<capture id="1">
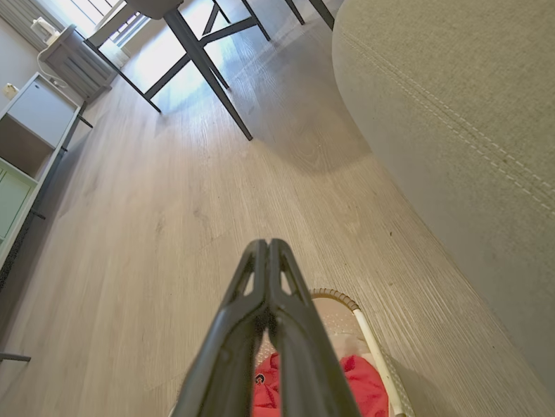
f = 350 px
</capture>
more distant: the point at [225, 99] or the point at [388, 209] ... the point at [225, 99]
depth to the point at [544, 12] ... 21.7 centimeters
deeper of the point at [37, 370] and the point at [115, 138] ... the point at [115, 138]
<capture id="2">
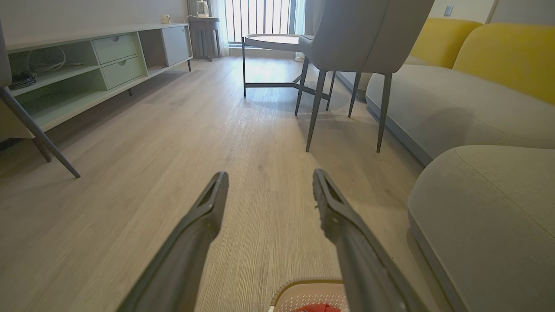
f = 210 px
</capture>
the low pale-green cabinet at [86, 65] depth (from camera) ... 122.2 centimeters
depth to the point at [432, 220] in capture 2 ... 53.9 centimeters
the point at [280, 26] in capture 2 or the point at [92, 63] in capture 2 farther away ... the point at [280, 26] in capture 2
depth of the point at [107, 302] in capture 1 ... 104.9 centimeters
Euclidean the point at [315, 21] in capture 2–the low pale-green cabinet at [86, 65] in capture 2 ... 318.6 centimeters
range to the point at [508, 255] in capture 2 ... 35.5 centimeters
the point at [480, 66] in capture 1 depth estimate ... 24.4 centimeters
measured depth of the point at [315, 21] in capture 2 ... 337.1 centimeters
